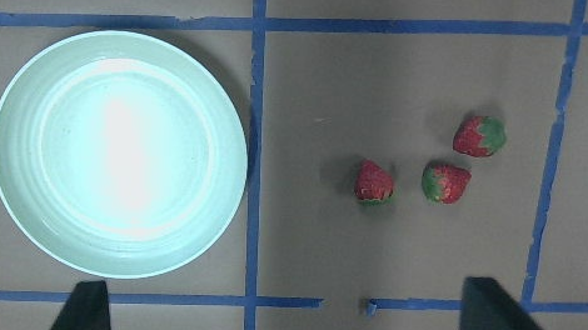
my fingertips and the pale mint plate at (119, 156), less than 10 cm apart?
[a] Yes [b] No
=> [b] No
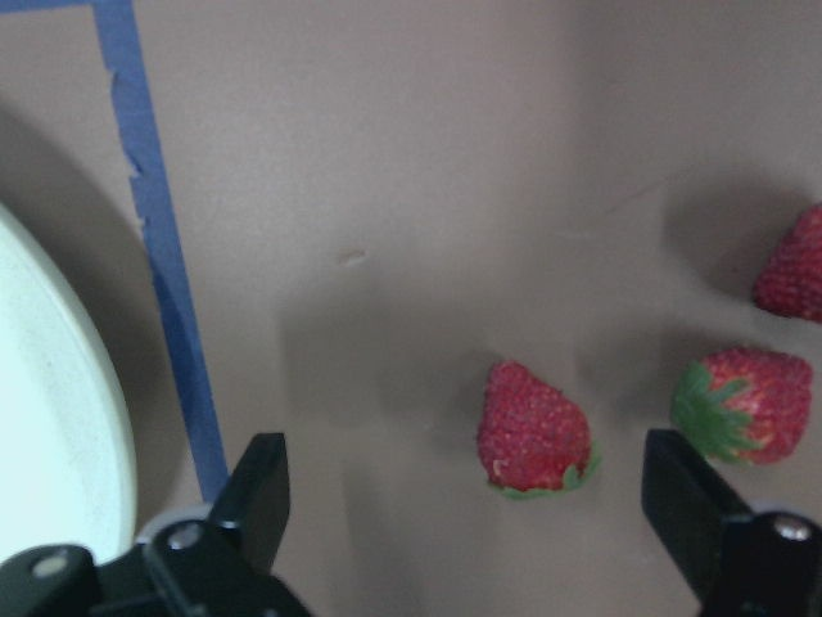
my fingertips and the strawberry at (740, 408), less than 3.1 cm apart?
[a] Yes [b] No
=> [b] No
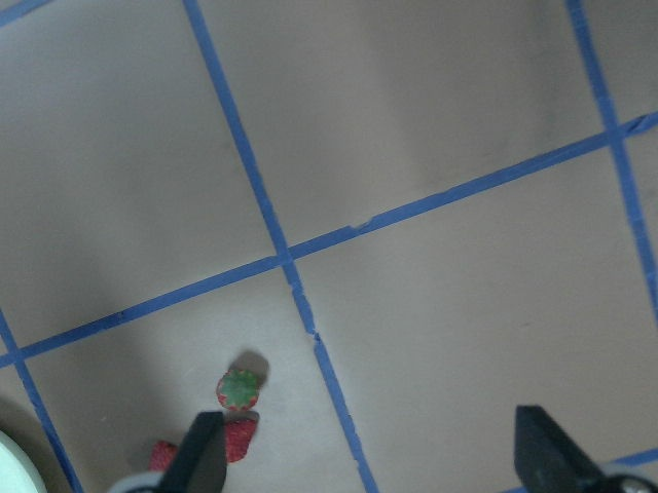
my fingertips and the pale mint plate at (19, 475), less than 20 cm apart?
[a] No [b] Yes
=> [a] No
